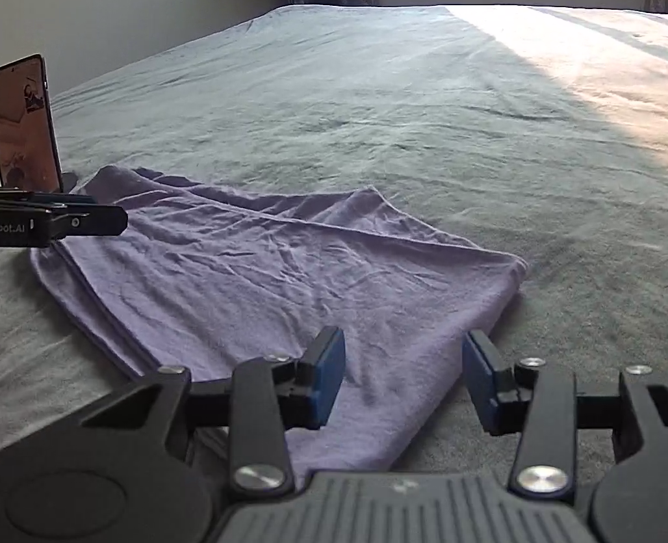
nearer the camera, pixel [558, 410] or pixel [363, 61] = pixel [558, 410]
estimated depth of pixel [576, 241] = 25.6 centimetres
pixel [422, 38] or pixel [550, 287] farther away = pixel [422, 38]
pixel [611, 207] compared to pixel [576, 292], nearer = pixel [576, 292]
pixel [576, 292] to pixel [550, 287] straight line = 1.4 centimetres
dist pixel [576, 241] to pixel [558, 410] = 21.3 centimetres
spatial distance pixel [611, 207] to pixel [422, 38] = 74.7 centimetres
